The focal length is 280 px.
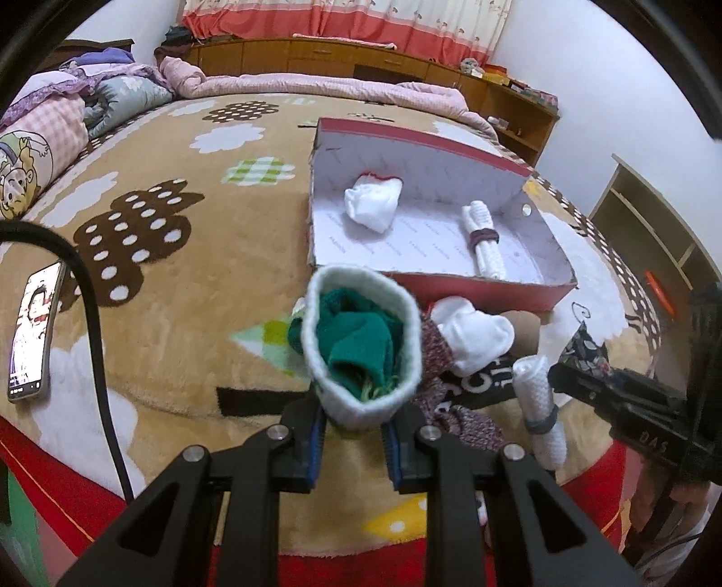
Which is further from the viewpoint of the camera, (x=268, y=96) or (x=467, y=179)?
(x=268, y=96)

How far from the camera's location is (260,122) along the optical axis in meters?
0.519

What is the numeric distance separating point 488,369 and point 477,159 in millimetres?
237

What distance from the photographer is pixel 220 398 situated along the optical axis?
16.2 cm

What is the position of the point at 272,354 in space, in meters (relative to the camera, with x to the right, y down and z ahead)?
(-0.052, 0.031, 0.183)

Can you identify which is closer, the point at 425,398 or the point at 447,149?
the point at 425,398

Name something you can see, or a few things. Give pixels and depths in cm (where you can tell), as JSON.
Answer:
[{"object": "red shoebox", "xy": [479, 282], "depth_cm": 19.4}, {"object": "black cable", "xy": [95, 339]}, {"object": "maroon band", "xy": [485, 236]}, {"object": "phone", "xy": [34, 330]}]

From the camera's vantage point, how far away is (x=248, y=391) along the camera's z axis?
0.167 metres

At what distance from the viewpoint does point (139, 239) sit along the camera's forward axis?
231 millimetres

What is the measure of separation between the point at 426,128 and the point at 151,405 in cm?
88.2

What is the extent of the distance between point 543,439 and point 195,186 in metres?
0.470

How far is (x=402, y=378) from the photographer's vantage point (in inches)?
2.92

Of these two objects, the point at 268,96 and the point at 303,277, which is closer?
the point at 303,277

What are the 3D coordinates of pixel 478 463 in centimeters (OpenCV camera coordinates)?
(3.7, 4.5, 6.5)

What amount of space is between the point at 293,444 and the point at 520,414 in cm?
20.8

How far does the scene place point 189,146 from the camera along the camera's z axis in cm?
41.2

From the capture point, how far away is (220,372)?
0.556 feet

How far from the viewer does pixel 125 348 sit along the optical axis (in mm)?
162
